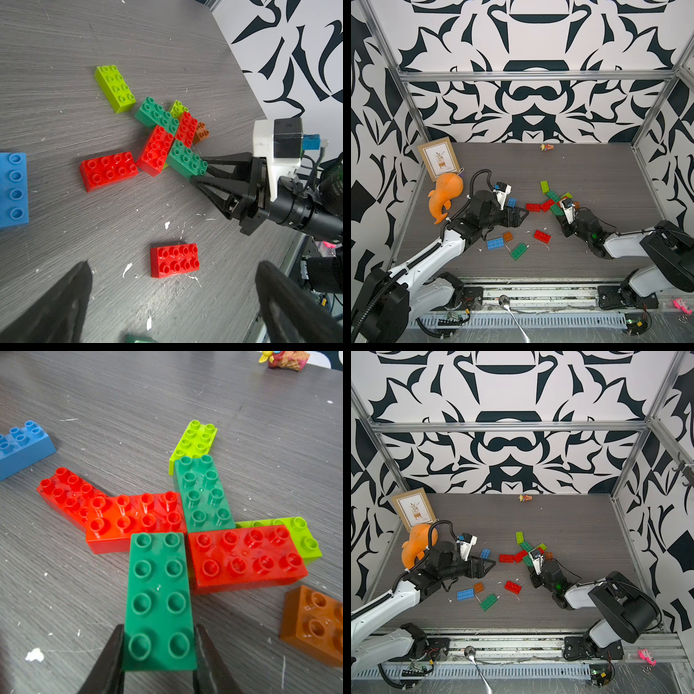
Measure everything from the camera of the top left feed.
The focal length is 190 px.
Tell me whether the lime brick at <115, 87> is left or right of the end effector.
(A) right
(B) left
B
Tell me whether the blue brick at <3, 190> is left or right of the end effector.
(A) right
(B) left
B
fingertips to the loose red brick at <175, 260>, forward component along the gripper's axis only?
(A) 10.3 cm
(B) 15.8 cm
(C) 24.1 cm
A
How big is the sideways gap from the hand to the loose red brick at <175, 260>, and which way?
right: 0.6 cm
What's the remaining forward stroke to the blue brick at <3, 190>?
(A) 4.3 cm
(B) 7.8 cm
B
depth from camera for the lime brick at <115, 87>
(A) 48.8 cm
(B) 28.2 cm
B
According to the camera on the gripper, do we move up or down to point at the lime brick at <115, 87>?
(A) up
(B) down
A
